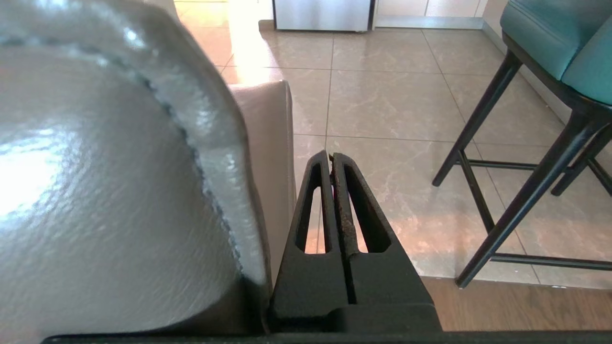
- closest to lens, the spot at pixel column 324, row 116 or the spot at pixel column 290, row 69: the spot at pixel column 324, row 116
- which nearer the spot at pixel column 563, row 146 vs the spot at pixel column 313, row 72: the spot at pixel column 563, row 146
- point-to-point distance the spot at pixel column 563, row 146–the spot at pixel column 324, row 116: 0.96 m
